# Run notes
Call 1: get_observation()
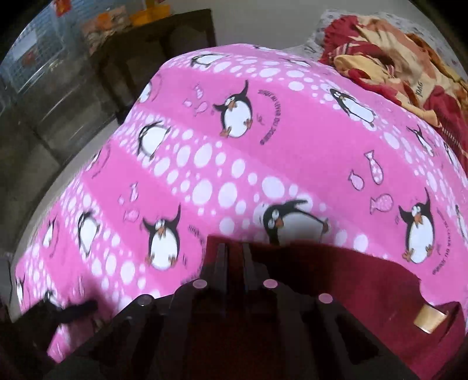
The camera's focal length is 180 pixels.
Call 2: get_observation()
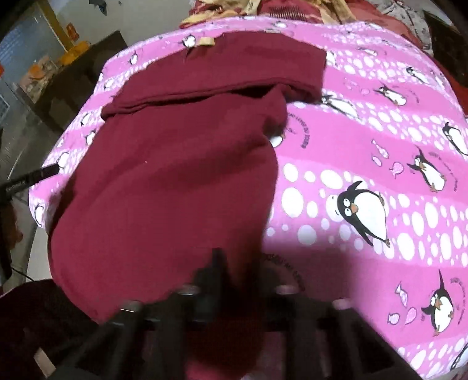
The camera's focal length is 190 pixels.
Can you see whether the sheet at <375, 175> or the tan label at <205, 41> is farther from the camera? The tan label.
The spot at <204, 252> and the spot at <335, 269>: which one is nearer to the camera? The spot at <335, 269>.
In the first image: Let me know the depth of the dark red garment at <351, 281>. 9.1 cm.
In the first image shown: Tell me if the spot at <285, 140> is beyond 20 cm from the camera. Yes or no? No.
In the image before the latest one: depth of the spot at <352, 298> 8.6 cm.
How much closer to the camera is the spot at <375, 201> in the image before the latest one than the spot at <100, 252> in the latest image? 5.0 cm.
